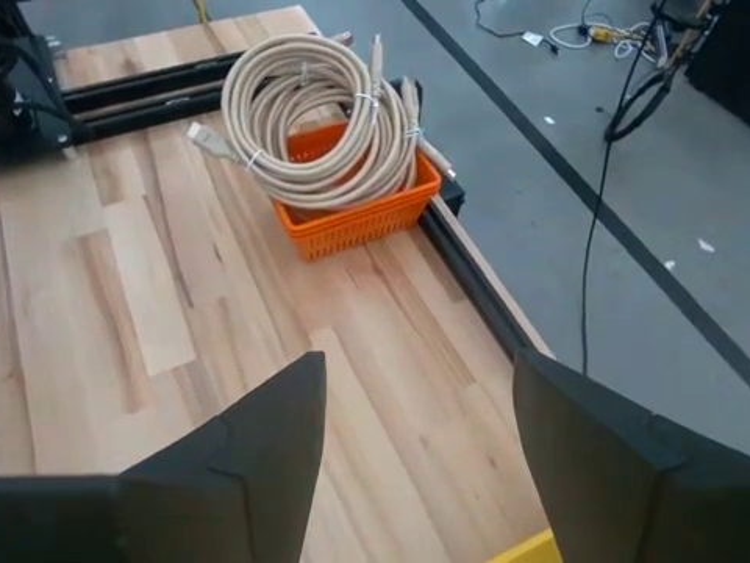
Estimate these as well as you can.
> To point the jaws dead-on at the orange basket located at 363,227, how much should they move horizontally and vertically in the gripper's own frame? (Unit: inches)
left: 1.0 inches, down: 2.5 inches
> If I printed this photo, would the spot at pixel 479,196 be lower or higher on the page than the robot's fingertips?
higher
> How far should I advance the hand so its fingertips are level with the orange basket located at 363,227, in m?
0.375 metres
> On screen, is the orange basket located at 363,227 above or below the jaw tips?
above
